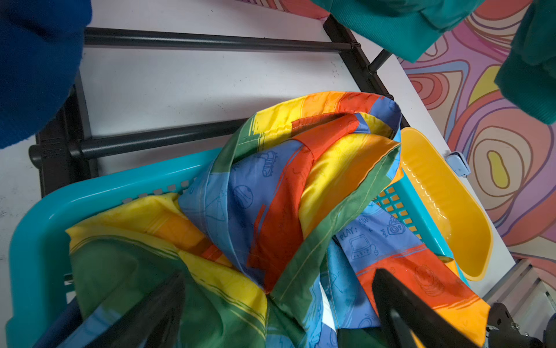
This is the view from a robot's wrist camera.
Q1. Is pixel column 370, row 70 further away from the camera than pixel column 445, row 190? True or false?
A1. True.

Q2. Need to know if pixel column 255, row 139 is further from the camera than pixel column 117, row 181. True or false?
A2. True.

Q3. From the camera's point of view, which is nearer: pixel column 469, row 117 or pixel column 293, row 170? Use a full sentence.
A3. Of pixel column 469, row 117 and pixel column 293, row 170, nearest the camera position is pixel column 293, row 170.

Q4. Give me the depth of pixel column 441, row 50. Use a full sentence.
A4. Pixel column 441, row 50 lies at roughly 58.9 centimeters from the camera.

